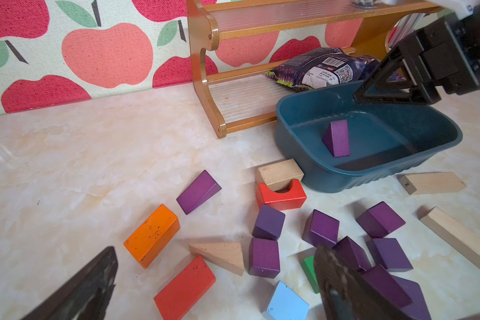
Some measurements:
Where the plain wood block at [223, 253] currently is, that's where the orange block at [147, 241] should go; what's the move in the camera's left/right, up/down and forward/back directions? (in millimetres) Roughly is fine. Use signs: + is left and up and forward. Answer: -85, -8, -9
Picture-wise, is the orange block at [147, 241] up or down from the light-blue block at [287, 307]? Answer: up
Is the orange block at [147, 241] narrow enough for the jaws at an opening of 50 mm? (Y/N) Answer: Y.
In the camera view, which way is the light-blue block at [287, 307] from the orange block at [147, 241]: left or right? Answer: right
